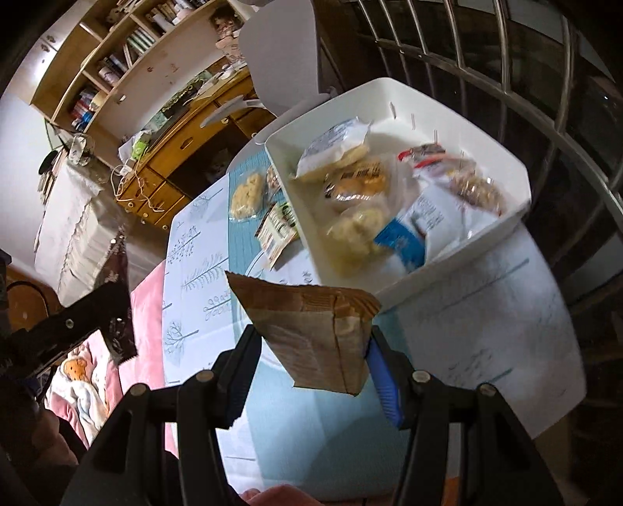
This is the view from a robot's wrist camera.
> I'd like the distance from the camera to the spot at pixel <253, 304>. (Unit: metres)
The depth is 0.10 m.
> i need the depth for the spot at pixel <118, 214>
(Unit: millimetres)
The spot at pixel <118, 214> sits about 1101 mm away.
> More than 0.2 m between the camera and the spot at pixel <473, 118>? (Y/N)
Y.
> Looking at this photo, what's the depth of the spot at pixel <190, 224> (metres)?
The spot at pixel <190, 224> sits about 0.53 m away.
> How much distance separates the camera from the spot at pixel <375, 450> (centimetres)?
Close to 20 cm.
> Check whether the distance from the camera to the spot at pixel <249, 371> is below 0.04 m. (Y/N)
N.
